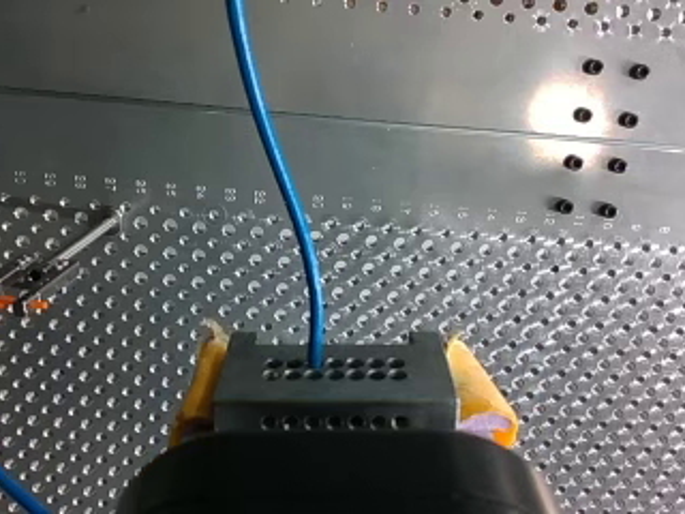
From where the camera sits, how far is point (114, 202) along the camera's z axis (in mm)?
435

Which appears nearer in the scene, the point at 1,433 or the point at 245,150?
the point at 245,150

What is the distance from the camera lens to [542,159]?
43.7 centimetres

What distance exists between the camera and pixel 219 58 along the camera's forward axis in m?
0.41

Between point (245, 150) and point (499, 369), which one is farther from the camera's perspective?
point (499, 369)

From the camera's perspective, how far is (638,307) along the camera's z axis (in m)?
0.47

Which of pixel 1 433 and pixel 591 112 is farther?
pixel 1 433

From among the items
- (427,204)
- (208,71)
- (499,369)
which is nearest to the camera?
(208,71)

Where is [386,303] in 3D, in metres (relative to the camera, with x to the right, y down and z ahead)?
(0.032, 0.033, 0.463)

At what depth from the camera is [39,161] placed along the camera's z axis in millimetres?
426

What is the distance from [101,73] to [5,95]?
0.212 ft

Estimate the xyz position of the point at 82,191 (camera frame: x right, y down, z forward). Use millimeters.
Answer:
(-175, -44, 432)

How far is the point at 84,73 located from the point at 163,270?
0.14 meters

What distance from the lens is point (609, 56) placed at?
420 millimetres

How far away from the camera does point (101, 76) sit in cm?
41.1

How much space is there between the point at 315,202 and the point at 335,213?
0.60 inches

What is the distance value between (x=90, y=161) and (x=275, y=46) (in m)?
0.14

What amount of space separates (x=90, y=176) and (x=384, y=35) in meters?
0.21

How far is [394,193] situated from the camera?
0.44 m

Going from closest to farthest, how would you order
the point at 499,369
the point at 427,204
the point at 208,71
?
the point at 208,71 < the point at 427,204 < the point at 499,369

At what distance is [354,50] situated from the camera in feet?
1.35

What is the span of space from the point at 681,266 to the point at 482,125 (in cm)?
17.7

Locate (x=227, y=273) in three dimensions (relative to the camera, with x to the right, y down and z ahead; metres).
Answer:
(-0.081, 0.011, 0.452)
